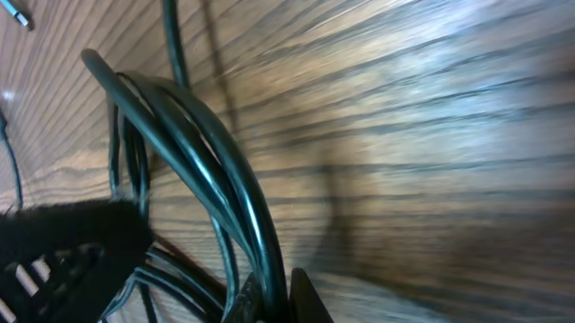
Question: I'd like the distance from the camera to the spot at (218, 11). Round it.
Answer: Somewhere near 10 cm.

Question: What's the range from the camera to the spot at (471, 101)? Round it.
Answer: It's roughly 7 cm from the lens.

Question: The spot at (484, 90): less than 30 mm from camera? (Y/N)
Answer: N.

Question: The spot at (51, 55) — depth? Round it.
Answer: 19 cm.

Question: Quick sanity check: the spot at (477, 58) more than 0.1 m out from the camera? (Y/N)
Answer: N.

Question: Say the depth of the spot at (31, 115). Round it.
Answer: About 24 cm from the camera.

